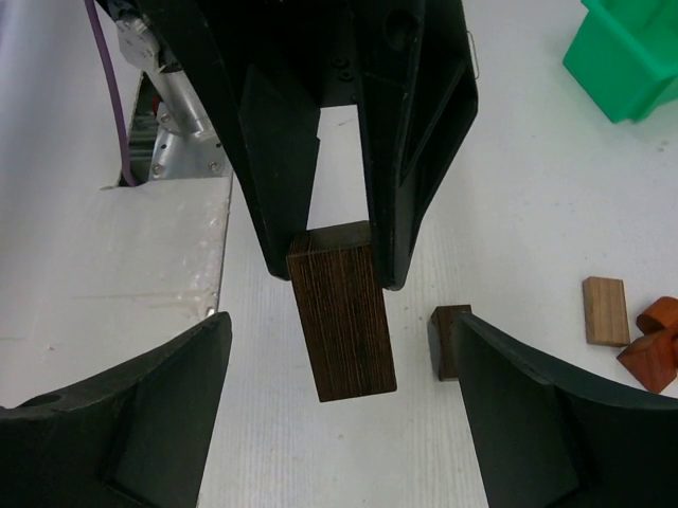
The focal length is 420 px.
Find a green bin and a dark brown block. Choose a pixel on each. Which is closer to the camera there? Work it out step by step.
Green bin: pixel (631, 42), depth ≈ 38.9 cm
Dark brown block: pixel (341, 310), depth ≈ 14.8 cm
Depths: 14.8 < 38.9
Answer: dark brown block
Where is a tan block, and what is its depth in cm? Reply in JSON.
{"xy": [605, 310], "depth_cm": 35.8}
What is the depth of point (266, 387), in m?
0.35
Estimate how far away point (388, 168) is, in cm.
12.3
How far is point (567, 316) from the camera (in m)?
0.37
